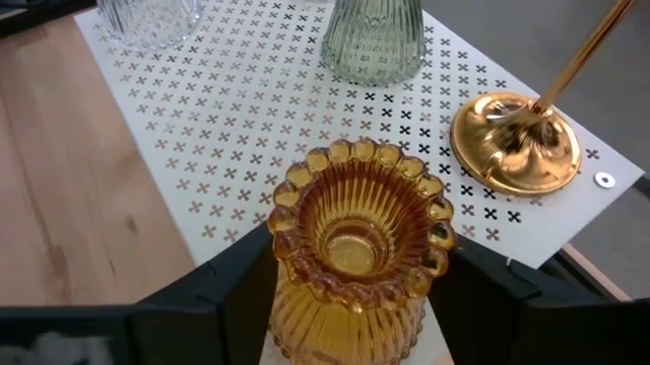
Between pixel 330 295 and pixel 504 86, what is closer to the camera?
pixel 330 295

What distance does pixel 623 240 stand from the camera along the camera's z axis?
1140 millimetres

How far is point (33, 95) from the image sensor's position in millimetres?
390

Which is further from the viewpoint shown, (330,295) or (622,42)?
(622,42)

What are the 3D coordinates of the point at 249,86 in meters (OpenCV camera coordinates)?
(-0.047, -0.060, 0.206)

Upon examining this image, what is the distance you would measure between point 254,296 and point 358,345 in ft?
0.13

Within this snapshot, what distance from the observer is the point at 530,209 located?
0.529 feet

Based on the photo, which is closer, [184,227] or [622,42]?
[184,227]

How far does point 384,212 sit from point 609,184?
14.9 centimetres

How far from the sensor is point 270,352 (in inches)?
5.26

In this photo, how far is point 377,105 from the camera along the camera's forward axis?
19.7 cm

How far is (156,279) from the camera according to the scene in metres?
0.28

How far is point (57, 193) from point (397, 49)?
351 millimetres

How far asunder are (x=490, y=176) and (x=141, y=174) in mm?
321

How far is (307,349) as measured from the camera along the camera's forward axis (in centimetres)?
10.5

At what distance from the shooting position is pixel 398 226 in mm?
95

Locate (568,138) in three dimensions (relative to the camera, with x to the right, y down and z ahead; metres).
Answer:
(0.128, -0.023, 0.169)
